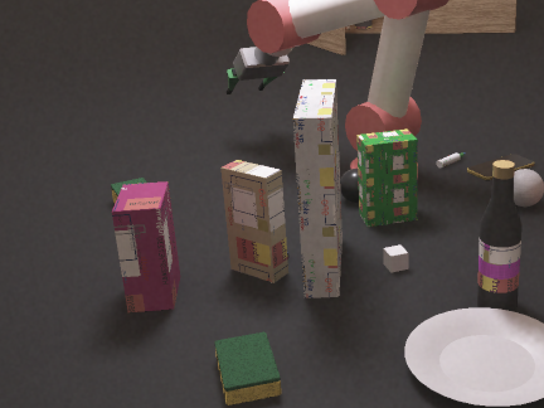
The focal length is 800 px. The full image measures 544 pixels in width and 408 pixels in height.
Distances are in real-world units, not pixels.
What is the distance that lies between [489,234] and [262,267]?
0.379 meters

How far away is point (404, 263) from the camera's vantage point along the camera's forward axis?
1.300 meters

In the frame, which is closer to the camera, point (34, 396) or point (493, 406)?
point (493, 406)

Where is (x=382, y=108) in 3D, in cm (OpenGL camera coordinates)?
(21.5, 18.6, -154.8)

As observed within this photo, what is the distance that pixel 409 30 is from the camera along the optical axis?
1449mm

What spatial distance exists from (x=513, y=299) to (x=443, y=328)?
0.394 feet

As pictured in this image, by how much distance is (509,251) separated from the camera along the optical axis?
3.655ft

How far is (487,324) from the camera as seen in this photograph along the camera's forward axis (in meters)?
1.125

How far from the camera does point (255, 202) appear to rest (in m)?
1.258

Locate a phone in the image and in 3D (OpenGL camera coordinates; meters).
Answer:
(486, 166), at (0.454, 0.078, -1.657)

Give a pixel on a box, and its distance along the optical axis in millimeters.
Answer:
(388, 178), 1424 millimeters

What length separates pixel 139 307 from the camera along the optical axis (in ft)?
4.107

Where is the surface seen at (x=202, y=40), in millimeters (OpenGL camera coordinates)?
(-252, 591, -2923)

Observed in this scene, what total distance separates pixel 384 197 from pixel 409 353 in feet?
1.406

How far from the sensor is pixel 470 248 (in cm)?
135.4

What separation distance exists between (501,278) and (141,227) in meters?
0.529

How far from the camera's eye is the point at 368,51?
8.718 feet
